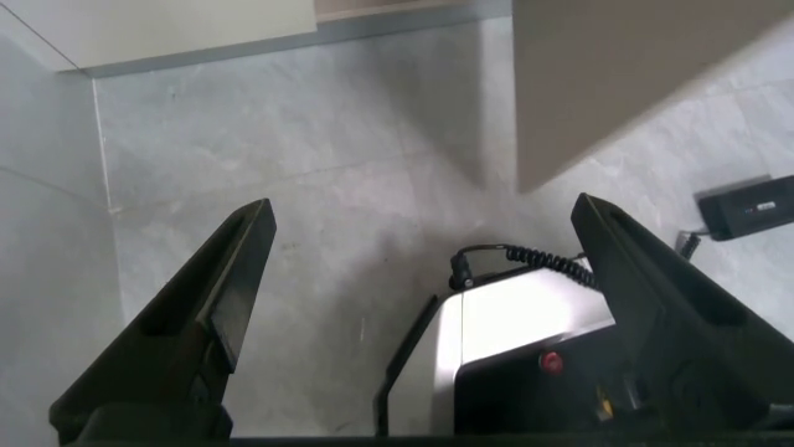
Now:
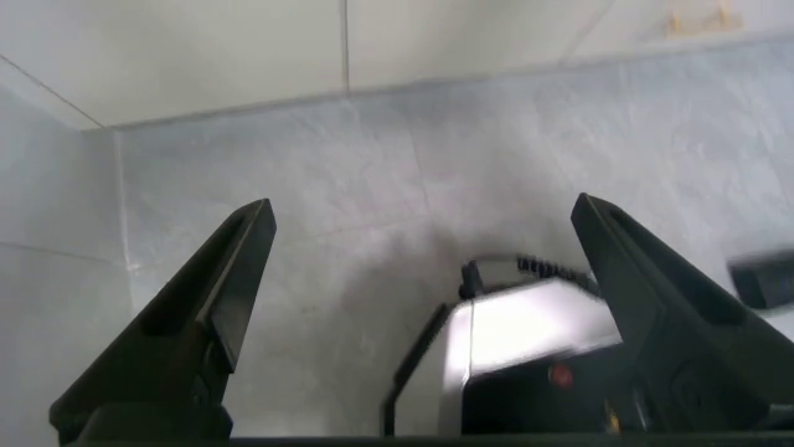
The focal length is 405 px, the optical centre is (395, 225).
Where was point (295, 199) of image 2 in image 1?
[274, 141]
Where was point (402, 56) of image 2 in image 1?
out of view
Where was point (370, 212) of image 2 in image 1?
[347, 153]
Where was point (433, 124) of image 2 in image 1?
[407, 69]
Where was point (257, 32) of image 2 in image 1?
out of view
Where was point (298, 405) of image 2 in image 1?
[282, 338]
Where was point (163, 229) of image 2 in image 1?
[143, 172]
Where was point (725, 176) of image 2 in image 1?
[692, 114]
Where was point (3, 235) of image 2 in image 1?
out of view
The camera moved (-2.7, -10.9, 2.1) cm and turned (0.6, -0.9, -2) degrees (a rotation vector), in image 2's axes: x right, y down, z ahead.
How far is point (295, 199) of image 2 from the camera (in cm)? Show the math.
In image 1: (274, 141)
Lens distortion: small
Without the rotation = (274, 141) rotated by (-0.6, 0.9, 2) degrees = (284, 142)
Shift in y = 142 − 199 = -57 px
Pixels from centre = 142 − 225 = -83 px
Depth = (focal length × move down − pixels from centre × move ahead) ÷ shift = (405 × (-10.9) − (-83) × 2.1) ÷ (-57) = (-4414.5 − (-174.3)) ÷ (-57) = -4240.2 ÷ (-57) = 74.4 cm
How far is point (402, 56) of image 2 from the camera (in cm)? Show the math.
In image 1: out of view, so can't triangulate
Depth by eye ≈ 60.5 cm
